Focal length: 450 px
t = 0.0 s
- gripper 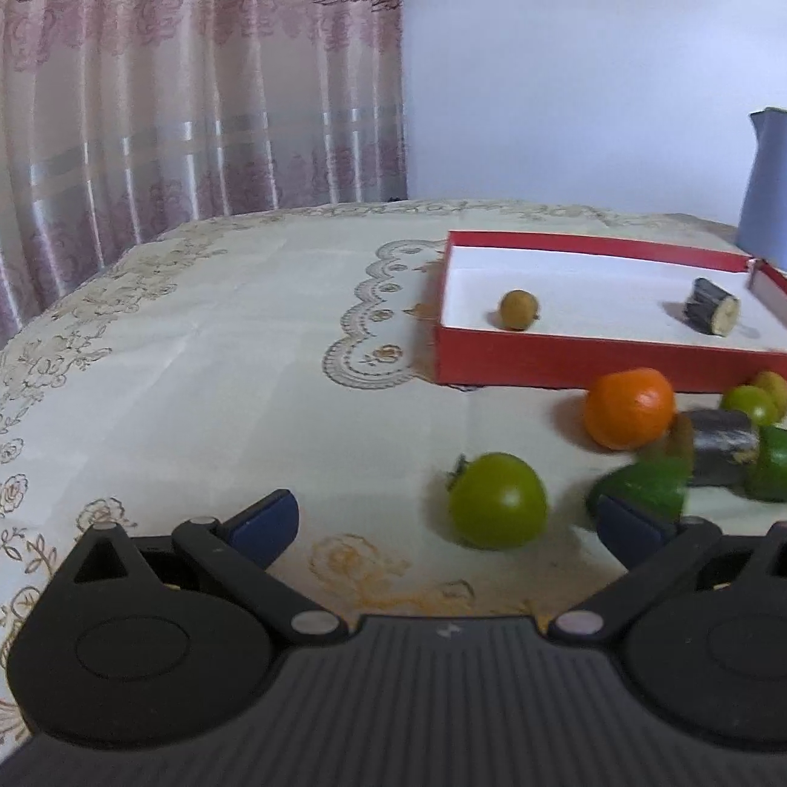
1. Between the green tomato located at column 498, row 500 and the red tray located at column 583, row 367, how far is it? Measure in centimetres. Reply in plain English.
The real-world distance between the red tray located at column 583, row 367 and the green tomato located at column 498, row 500 is approximately 11.5 centimeters.
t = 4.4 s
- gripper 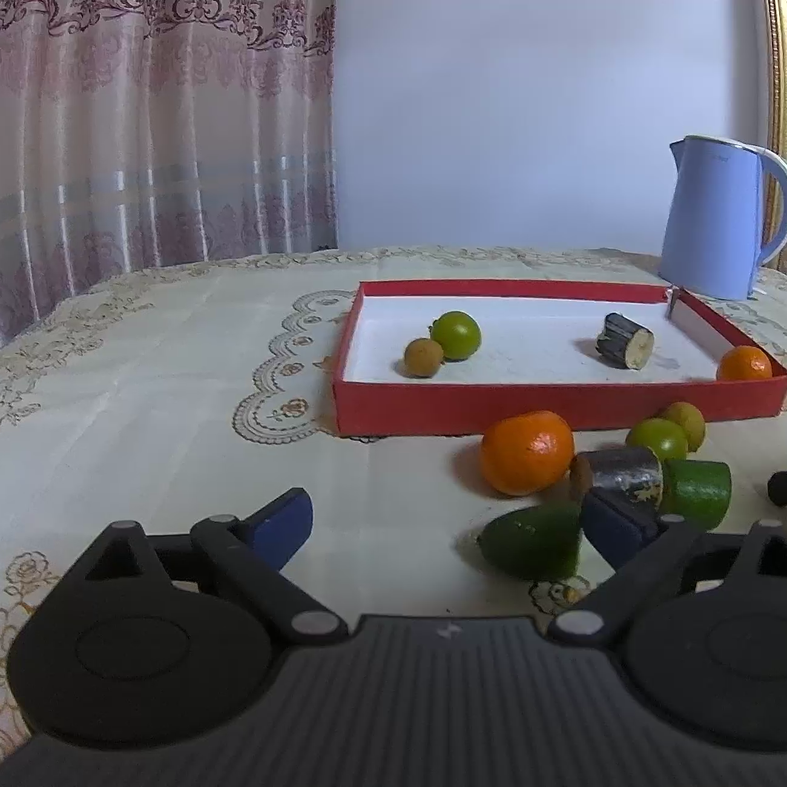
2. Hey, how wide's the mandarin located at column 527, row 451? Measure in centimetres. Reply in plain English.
The mandarin located at column 527, row 451 measures 4.4 centimeters across.
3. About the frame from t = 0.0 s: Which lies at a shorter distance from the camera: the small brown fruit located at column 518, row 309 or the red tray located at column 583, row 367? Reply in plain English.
Checking the small brown fruit located at column 518, row 309 against the red tray located at column 583, row 367, the one with less depth is the red tray.
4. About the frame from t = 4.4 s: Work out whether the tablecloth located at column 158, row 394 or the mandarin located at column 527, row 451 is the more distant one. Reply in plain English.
Between the tablecloth located at column 158, row 394 and the mandarin located at column 527, row 451, the object deeper in the scene is the tablecloth.
